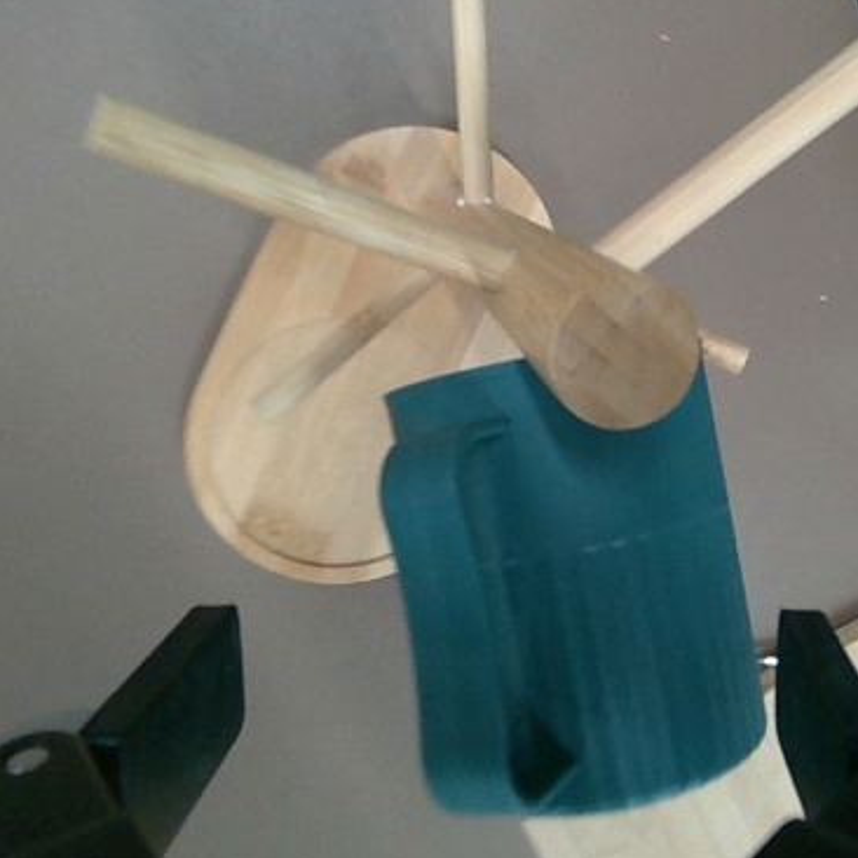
### How far left/right must the TCP travel to sit in line with the cup near (570, 603)?
Right 11 mm.

### How far is the cup near (570, 603) from me, looking through this camera?
~185 mm.

